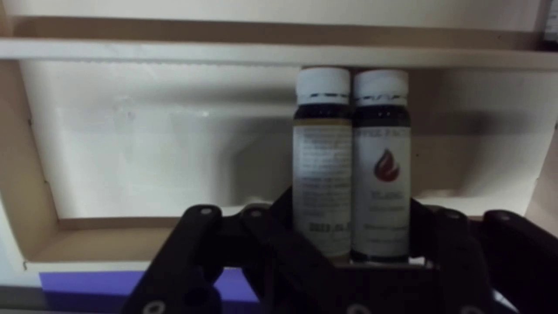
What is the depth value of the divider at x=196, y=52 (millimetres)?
111 millimetres
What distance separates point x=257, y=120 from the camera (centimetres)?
14.6 centimetres
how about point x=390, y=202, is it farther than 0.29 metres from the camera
no
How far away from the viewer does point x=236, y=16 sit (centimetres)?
12.6 centimetres
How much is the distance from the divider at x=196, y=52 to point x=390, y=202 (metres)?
0.089 metres
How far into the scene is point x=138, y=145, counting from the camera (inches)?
5.8 inches
